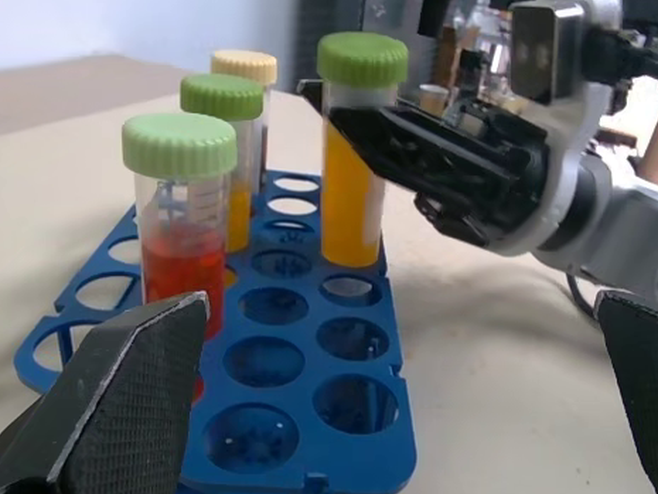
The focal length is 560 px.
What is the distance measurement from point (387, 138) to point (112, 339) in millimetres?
172

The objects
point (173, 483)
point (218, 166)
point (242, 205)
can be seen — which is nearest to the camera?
point (173, 483)

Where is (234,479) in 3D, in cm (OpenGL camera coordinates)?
(-2.5, -6.3, -14.9)

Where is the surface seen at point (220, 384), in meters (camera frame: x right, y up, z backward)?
(-0.035, -0.045, -0.181)

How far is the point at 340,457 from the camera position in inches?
6.25

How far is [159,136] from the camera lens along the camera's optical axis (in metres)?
0.17

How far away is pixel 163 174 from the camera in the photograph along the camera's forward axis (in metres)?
0.17

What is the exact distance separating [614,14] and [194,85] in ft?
0.57

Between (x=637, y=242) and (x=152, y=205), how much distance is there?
0.23m

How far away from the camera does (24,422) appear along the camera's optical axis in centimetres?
6.7

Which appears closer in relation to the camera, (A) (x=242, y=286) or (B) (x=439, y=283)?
(A) (x=242, y=286)

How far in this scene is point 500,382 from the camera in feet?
0.87

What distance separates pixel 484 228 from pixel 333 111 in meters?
0.09

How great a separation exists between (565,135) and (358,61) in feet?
0.32

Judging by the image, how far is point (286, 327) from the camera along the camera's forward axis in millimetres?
212

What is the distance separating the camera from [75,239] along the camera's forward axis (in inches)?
13.37

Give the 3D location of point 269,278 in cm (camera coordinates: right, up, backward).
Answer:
(-2.5, -1.3, -24.2)

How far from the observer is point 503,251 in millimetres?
266

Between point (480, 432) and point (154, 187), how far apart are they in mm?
165

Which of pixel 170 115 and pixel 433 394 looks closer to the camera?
pixel 170 115

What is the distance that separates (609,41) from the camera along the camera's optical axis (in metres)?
0.22

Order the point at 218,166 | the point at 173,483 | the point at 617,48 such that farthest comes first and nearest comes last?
the point at 617,48
the point at 218,166
the point at 173,483
